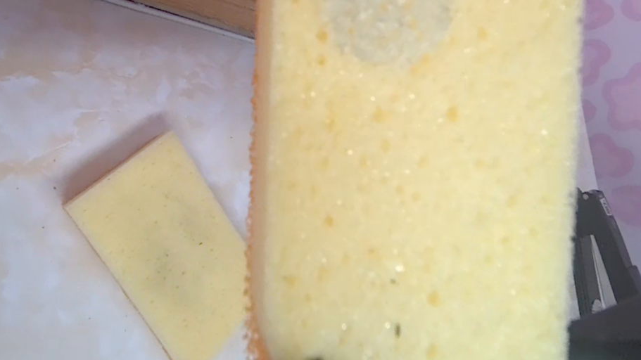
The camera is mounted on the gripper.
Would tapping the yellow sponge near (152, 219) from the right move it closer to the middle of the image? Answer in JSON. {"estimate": "no"}
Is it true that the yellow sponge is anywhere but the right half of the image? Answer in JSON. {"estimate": "yes"}
